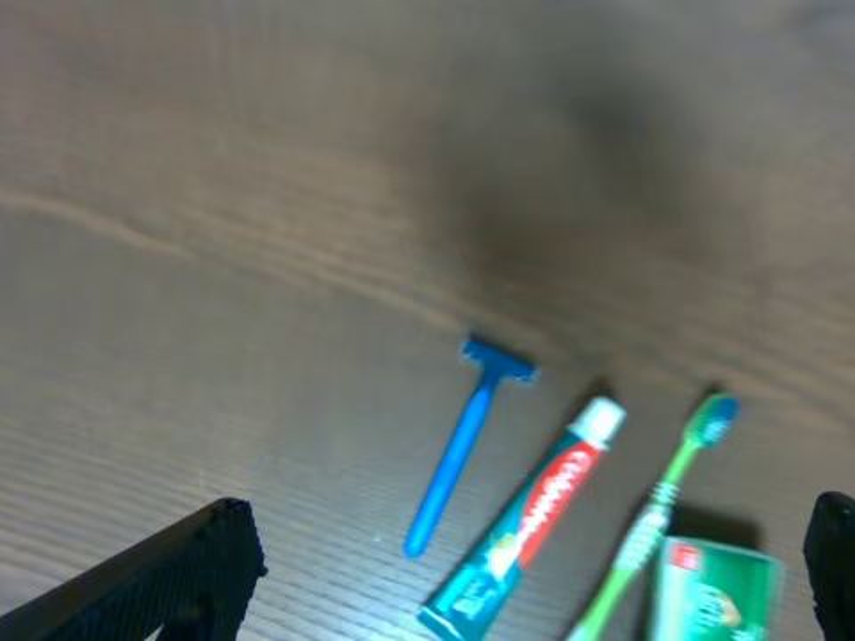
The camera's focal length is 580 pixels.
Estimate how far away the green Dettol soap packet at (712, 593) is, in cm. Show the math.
Real size ≈ 5.8 cm
Endpoints: (655, 587), (775, 601)
Apparent size = √((775 - 655)² + (601 - 587)²) = 121 px
Distance = focal length × real size / apparent size = 580 × 5.8 / 121 = 27.8 cm
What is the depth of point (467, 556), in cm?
30.0
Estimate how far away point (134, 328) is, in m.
0.315
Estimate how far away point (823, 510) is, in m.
0.090
